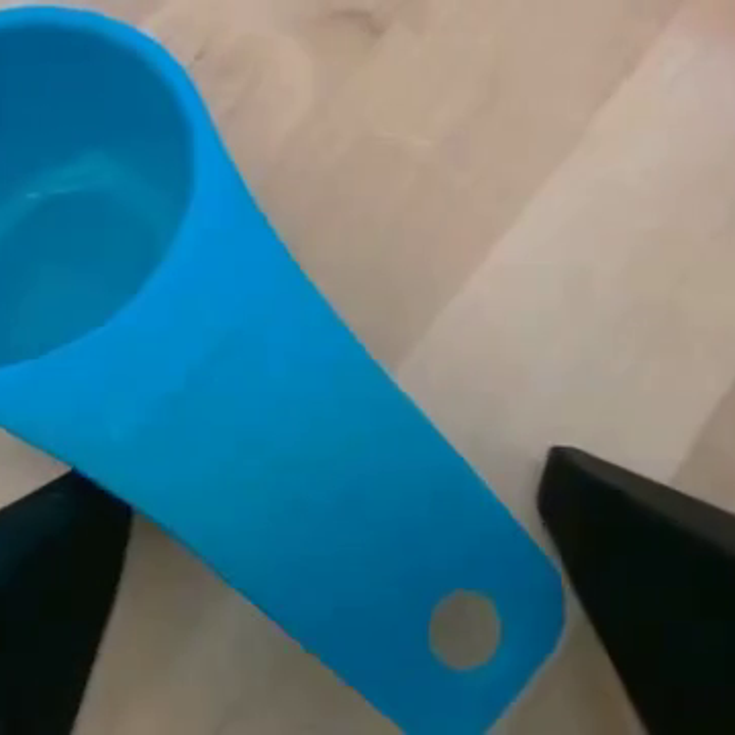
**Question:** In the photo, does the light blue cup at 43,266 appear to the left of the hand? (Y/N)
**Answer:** Y

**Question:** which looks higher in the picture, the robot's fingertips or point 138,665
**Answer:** the robot's fingertips

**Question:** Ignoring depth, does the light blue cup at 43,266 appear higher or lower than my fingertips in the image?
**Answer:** higher

